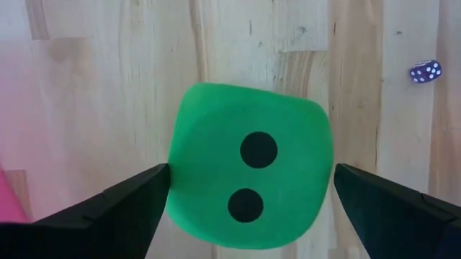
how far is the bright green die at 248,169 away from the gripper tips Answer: 0.006 m.
